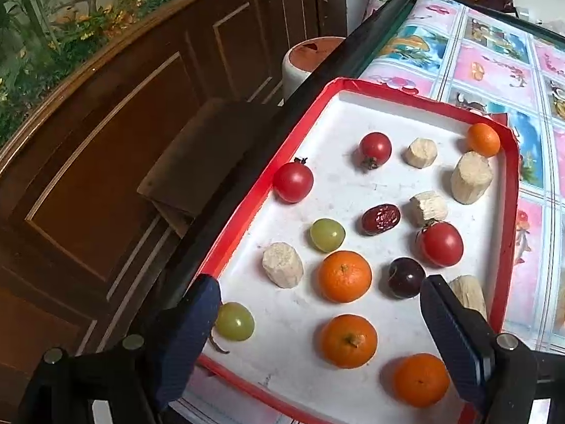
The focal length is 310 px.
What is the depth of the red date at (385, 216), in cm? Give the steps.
Actual span ≈ 3.3 cm
Opposite edges: (360, 226), (400, 211)
Apparent span = √((400 - 360)² + (226 - 211)²) = 43 px
Depth = focal length · actual span / apparent span = 310 · 3.3 / 43 = 23.8 cm
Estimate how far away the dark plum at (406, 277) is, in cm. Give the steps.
Actual span ≈ 2.8 cm
Opposite edges: (406, 257), (406, 298)
Apparent span = 298 - 257 = 41 px
Depth = focal length · actual span / apparent span = 310 · 2.8 / 41 = 21.2 cm
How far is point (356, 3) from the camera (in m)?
1.543
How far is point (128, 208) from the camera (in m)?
0.817
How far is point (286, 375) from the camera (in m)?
0.180
